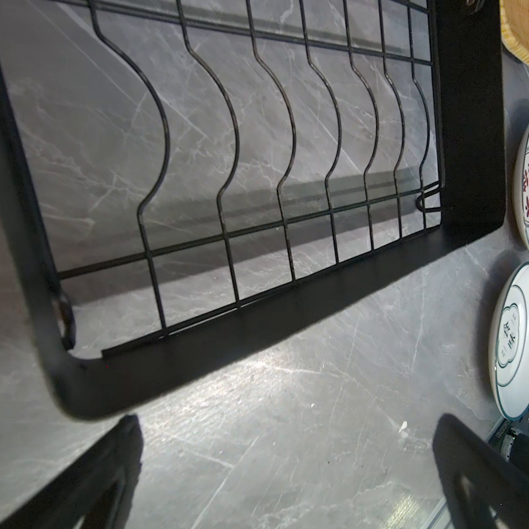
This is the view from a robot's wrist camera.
In which direction and by how much should the end effector translate sideways to align with the dish rack at <474, 154>?
Answer: 0.145 m to the right
If the hand keeps moving straight where it points, how far until the fingertips are level with the dish rack at <474, 154>?
Answer: 0.185 m
gripper cam: up or down to line up with the dish rack at <474, 154>?
Answer: up
